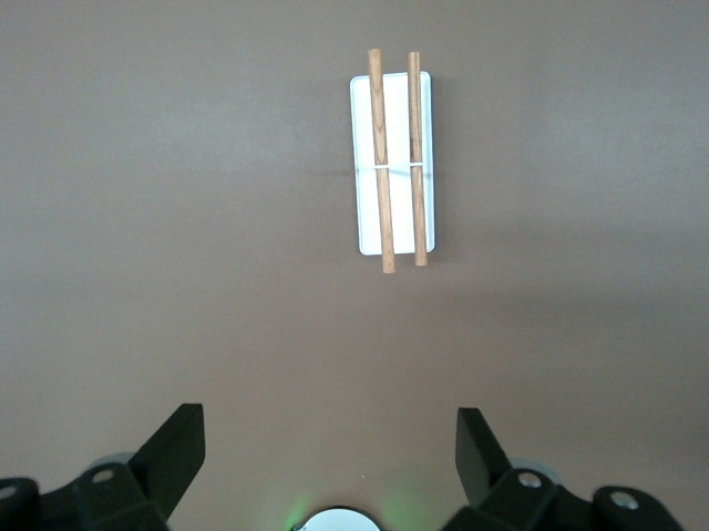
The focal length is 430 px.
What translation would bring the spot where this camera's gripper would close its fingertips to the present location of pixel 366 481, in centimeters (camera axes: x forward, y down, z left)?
(54.2, 28.8, -2.4)

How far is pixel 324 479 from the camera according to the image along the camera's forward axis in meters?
0.711

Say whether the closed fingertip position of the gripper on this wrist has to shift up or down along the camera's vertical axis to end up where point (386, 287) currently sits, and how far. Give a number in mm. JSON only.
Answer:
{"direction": "up", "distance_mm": 37}

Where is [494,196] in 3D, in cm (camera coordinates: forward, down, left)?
(59.9, -10.3, -19.1)

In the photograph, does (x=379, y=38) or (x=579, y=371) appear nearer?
(x=379, y=38)

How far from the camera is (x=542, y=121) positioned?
0.574m

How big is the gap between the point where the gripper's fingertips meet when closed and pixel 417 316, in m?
0.488

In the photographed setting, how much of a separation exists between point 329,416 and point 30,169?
586 millimetres

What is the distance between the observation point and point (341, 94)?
22.95 inches

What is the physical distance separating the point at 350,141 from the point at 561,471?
0.610 metres

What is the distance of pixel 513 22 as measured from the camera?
551mm

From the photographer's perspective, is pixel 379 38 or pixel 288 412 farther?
pixel 288 412

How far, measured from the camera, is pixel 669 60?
54.9 centimetres

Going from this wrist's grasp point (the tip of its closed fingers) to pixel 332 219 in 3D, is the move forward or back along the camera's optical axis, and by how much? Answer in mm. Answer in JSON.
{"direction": "forward", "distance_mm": 455}

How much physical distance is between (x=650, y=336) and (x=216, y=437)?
693 mm

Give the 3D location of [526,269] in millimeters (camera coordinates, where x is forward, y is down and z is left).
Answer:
(617, -1, -243)

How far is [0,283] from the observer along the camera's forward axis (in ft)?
2.202

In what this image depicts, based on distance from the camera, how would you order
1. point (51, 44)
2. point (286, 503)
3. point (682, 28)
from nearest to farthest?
point (682, 28)
point (51, 44)
point (286, 503)

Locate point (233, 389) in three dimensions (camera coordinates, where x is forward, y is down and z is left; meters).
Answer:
(0.686, 0.192, 0.200)

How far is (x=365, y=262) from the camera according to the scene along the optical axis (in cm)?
63.0

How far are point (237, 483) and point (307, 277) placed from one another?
1.261 ft

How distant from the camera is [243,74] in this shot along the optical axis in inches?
23.03

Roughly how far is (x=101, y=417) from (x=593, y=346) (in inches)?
31.26

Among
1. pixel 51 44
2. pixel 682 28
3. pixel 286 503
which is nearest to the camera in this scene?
pixel 682 28

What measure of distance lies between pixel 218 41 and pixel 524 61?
16.13 inches

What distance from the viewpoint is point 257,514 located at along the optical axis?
73.3 cm
